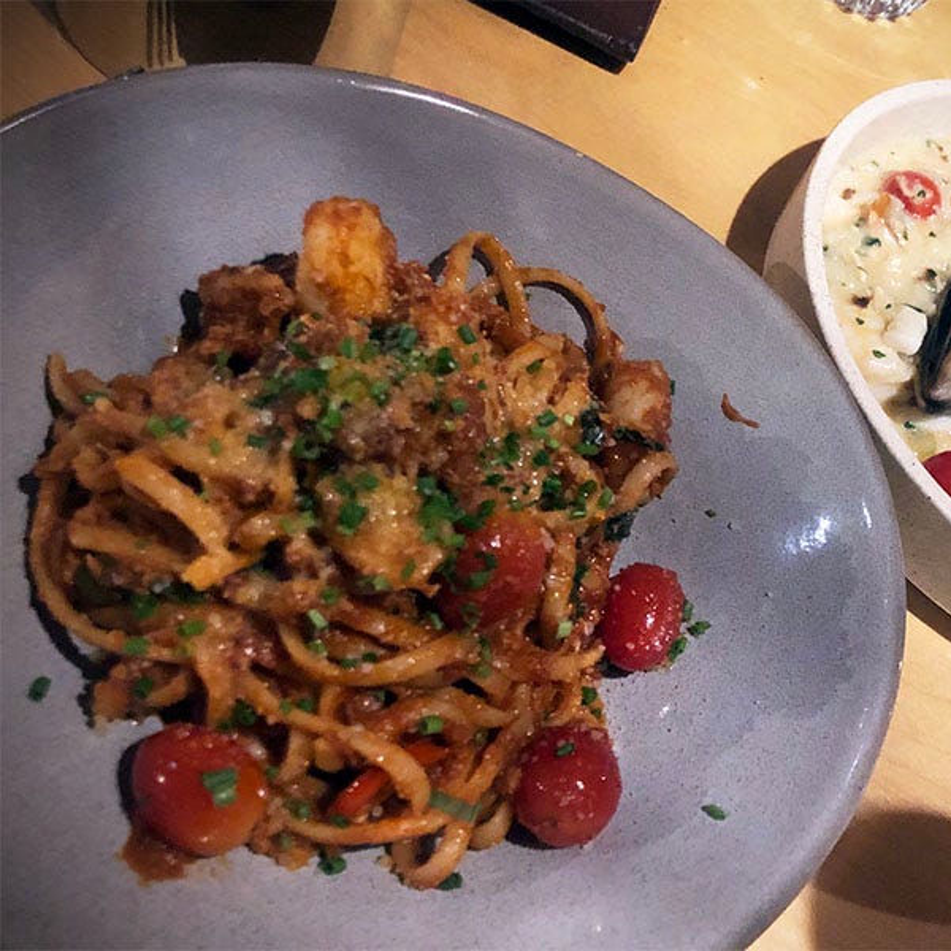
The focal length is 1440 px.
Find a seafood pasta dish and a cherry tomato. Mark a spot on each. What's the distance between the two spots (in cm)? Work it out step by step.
Seafood pasta dish: at (362, 555), depth ≈ 29.6 cm
Cherry tomato: at (197, 788), depth ≈ 27.8 cm
Gap in the image plane ≈ 5.3 cm
Depth gap = 29.6 - 27.8 = 1.8 cm
Total distance = √(gap in the image plane² + depth gap²) = √(5.3² + 1.8²) = 5.6 cm
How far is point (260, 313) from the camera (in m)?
0.318
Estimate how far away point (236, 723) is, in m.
0.299
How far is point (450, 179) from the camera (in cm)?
35.8
